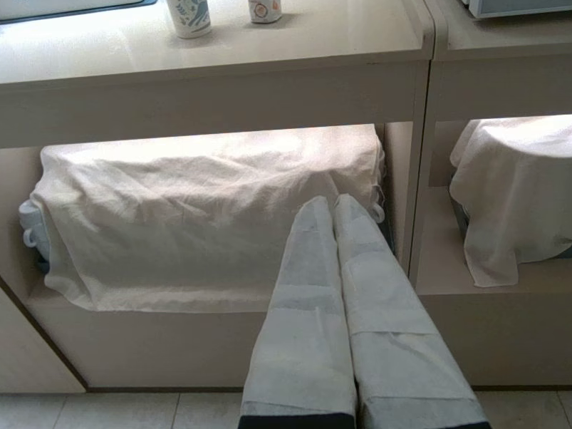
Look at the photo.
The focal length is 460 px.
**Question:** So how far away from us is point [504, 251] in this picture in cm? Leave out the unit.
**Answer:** 90.0

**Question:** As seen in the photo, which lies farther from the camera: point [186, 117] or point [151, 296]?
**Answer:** point [151, 296]

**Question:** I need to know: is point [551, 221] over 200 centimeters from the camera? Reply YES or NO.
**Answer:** NO

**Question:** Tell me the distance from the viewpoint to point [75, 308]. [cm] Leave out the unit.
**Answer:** 99.9

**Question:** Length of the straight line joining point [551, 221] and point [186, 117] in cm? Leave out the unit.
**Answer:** 69.2

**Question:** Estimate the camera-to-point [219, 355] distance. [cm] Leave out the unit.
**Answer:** 109.5

